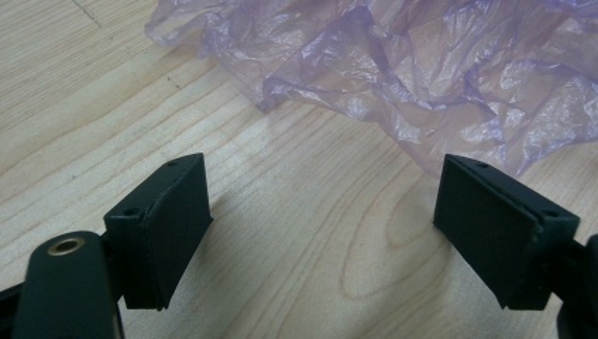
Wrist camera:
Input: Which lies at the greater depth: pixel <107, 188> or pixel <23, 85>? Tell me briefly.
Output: Farther: pixel <23, 85>
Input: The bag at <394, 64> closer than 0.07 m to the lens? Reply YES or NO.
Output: NO
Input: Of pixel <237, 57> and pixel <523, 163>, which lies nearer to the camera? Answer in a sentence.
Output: Pretty sure it's pixel <523, 163>.
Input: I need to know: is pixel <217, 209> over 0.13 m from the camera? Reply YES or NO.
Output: NO
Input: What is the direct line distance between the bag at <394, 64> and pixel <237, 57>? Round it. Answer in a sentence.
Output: They're about 0.07 m apart.
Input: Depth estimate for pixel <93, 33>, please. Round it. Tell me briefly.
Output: Somewhere near 0.14 m.
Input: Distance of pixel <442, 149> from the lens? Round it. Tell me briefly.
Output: Around 0.11 m.
